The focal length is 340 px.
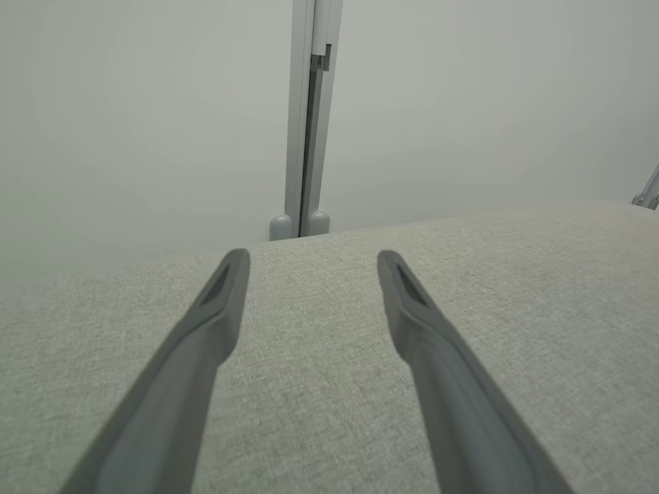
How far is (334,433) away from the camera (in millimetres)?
143

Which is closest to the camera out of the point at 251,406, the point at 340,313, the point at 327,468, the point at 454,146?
the point at 327,468

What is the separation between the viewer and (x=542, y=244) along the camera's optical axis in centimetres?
31.5

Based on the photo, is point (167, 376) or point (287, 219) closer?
point (167, 376)

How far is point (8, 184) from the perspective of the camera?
39.2cm

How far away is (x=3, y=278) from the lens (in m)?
0.44

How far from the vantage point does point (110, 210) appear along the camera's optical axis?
1.501 feet

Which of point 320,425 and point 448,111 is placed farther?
point 448,111

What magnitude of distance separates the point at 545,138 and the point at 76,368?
880 mm

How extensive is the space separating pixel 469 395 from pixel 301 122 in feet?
1.64

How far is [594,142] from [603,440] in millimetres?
911

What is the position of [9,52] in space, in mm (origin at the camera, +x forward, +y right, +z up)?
(332, -345, 210)

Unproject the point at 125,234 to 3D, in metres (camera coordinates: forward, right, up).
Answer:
(0.482, -0.299, 0.018)

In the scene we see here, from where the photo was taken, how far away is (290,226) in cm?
58.2

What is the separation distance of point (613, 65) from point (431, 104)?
18.64 inches

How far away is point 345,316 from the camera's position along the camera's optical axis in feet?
0.68

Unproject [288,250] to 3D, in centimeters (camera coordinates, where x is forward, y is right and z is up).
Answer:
(28.6, -3.5, -0.3)

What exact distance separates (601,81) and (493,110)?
12.05 inches

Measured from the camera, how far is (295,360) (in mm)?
176

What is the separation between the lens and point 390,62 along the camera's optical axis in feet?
1.67

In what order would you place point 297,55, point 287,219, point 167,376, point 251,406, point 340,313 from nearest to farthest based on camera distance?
1. point 167,376
2. point 251,406
3. point 340,313
4. point 297,55
5. point 287,219

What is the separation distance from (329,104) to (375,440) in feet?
1.55

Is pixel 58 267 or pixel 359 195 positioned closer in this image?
pixel 58 267
